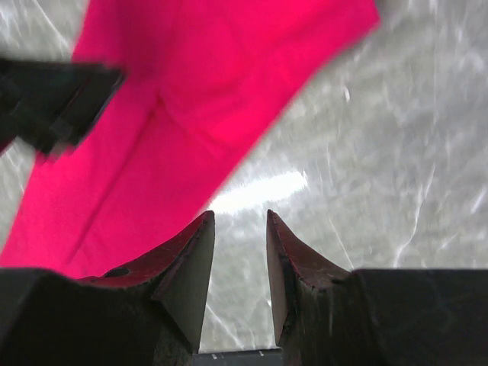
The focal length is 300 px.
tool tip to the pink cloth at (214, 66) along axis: 187 millimetres.
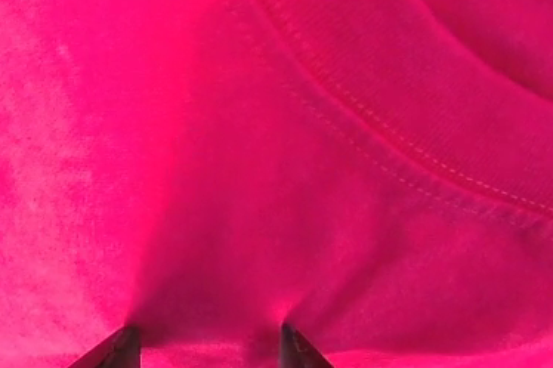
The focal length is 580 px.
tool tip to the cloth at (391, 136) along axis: 11 millimetres.
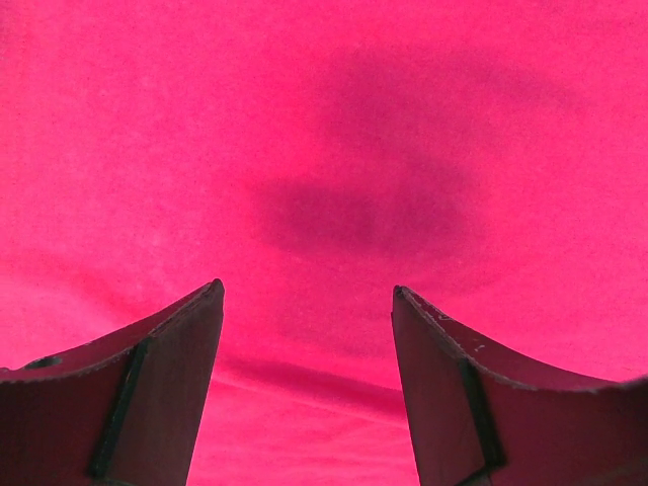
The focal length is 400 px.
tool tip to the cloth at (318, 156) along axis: 71 millimetres.
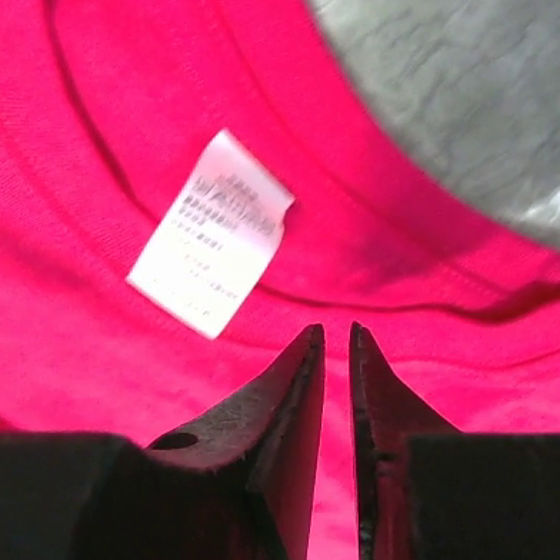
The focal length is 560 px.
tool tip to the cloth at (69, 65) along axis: 25 millimetres.
